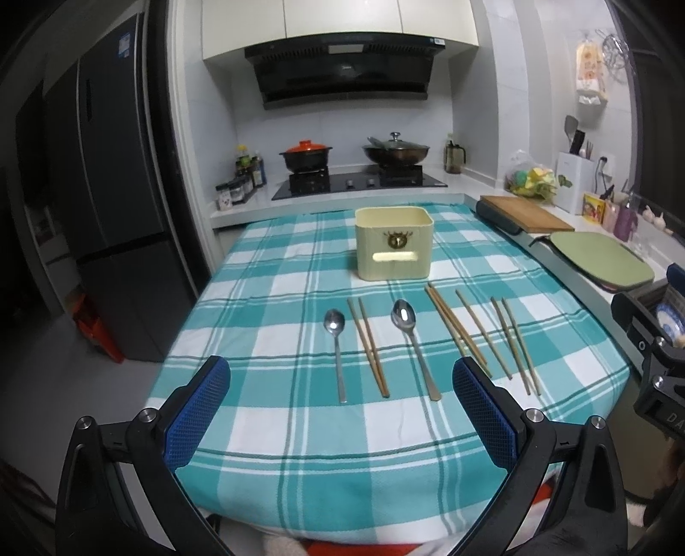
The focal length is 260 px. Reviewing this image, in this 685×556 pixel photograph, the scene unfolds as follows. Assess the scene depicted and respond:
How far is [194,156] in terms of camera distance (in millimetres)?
798

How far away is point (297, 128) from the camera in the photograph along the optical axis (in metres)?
1.285

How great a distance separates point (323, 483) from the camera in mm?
232

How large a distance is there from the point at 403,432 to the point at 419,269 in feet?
1.158

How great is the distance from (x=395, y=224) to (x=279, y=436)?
51.5 centimetres

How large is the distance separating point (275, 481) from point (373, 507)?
11.4 cm

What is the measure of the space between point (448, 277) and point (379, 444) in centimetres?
40.0

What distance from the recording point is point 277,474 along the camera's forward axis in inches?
9.45

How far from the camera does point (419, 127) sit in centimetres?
129.3

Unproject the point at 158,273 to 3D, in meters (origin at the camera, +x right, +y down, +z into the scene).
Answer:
(-0.809, -0.048, 0.976)

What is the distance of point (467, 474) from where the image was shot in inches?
8.44

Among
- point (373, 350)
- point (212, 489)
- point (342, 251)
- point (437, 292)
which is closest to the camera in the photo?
point (212, 489)

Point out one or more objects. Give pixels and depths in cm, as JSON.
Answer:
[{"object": "cream-coloured holder box", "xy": [394, 244], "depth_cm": 51.7}, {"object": "single chopstick", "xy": [484, 334], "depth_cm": 39.8}, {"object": "orange-lidded pot", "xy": [306, 156], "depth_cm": 105.2}, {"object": "small spoon", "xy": [336, 351], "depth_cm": 40.7}, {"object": "bigger spoon", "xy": [413, 347], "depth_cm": 39.8}, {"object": "wok", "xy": [396, 152], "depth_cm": 100.8}]

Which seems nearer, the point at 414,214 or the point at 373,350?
the point at 373,350

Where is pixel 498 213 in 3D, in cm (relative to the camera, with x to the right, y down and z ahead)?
(50.2, -22.3, 71.2)

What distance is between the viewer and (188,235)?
2.983 feet

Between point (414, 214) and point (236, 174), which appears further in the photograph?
point (236, 174)

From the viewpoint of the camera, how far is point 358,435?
0.283 meters
